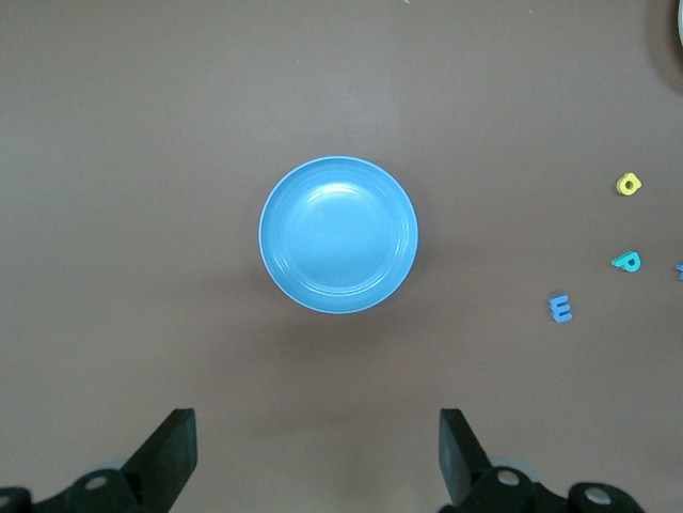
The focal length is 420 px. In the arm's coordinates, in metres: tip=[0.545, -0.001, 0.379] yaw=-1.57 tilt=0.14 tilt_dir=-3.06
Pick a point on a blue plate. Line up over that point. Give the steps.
Blue plate: at (338, 234)
Spot straight below the gripper: (333, 243)
Offset right in the picture ~ 0.007 m
Offset up in the picture ~ 0.011 m
Picture right, in the arm's axes = (cos(yaw), sin(yaw)) = (cos(-1.57), sin(-1.57)) = (0.001, -1.000)
Picture up, in the arm's axes = (-sin(yaw), cos(yaw)) = (1.000, 0.001)
Move = offset right * picture right + offset up * picture up = 0.007 * (0.001, -1.000) + 0.011 * (1.000, 0.001) = (0.011, -0.007) m
Goal = tip + move = (0.545, -0.001) + (0.011, -0.007) = (0.556, -0.008) m
Length of the move = sqrt(0.011**2 + (-0.007)**2) = 0.013 m
Already lined up (within 0.02 m)? 0.013 < 0.02, so yes
